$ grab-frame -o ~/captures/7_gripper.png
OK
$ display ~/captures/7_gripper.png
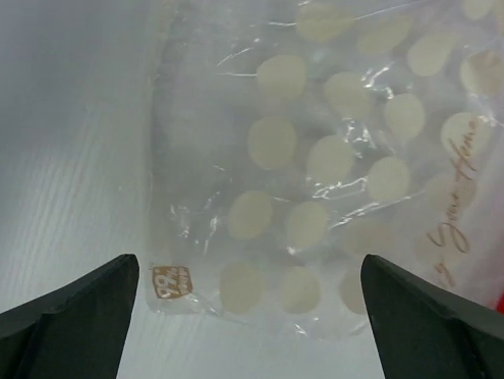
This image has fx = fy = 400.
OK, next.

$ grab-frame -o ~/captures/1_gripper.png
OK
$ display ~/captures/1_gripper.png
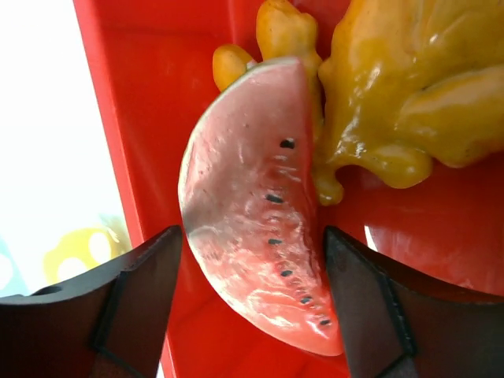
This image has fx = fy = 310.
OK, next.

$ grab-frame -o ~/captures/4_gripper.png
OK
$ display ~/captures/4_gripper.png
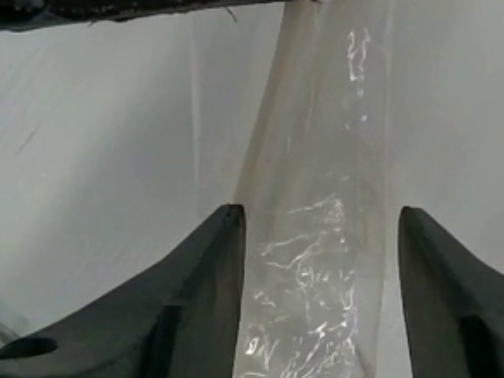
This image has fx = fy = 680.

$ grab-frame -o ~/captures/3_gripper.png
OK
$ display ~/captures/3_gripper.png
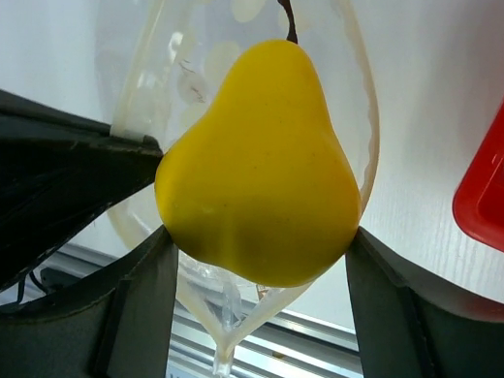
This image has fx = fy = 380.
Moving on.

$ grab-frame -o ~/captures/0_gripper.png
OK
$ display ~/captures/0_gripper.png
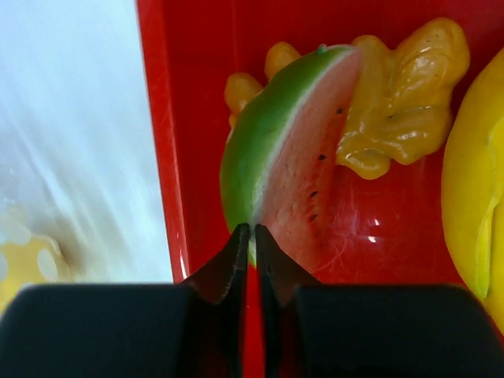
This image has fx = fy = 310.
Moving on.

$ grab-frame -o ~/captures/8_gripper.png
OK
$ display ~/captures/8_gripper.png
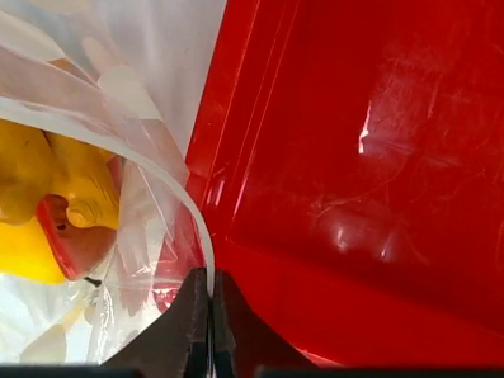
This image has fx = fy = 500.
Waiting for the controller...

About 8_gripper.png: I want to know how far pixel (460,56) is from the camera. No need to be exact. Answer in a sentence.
The distance from the camera to pixel (460,56) comes out to 256 millimetres.
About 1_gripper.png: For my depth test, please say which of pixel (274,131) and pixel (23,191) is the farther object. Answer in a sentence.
Looking at pixel (274,131) and pixel (23,191), the one further back is pixel (23,191).
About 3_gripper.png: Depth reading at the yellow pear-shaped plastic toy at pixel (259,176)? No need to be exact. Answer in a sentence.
From the lens, the yellow pear-shaped plastic toy at pixel (259,176) is about 114 millimetres away.
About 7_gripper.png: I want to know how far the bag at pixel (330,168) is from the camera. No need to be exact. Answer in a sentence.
In camera coordinates, the bag at pixel (330,168) has a depth of 257 millimetres.
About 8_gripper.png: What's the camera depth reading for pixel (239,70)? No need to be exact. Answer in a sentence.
Relative to the camera, pixel (239,70) sits at a depth of 199 millimetres.
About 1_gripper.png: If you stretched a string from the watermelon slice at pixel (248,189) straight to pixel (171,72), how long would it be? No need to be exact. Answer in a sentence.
The estimated distance from pixel (171,72) to the watermelon slice at pixel (248,189) is 70 millimetres.
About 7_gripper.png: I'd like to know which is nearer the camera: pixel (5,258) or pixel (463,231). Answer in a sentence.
Looking at pixel (5,258) and pixel (463,231), the camera sits closer to pixel (5,258).
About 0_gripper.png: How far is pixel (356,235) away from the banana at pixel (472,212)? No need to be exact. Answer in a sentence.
The 3D distance between pixel (356,235) and the banana at pixel (472,212) comes to 97 millimetres.
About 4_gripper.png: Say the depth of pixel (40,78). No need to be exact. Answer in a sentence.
The range from the camera to pixel (40,78) is 373 millimetres.
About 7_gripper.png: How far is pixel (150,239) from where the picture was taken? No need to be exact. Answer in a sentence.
Along the camera's viewing axis, pixel (150,239) is 239 millimetres out.
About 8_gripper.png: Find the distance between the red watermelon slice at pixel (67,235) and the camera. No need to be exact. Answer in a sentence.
Relative to the camera, the red watermelon slice at pixel (67,235) sits at a depth of 250 millimetres.
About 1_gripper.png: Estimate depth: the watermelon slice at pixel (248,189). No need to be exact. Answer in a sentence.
The estimated depth of the watermelon slice at pixel (248,189) from the camera is 115 millimetres.
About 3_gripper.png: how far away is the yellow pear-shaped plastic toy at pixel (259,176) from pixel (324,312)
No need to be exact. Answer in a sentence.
The real-world distance between pixel (324,312) and the yellow pear-shaped plastic toy at pixel (259,176) is approximately 283 millimetres.
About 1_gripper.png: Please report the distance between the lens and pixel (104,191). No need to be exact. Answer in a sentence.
Relative to the camera, pixel (104,191) sits at a depth of 315 millimetres.
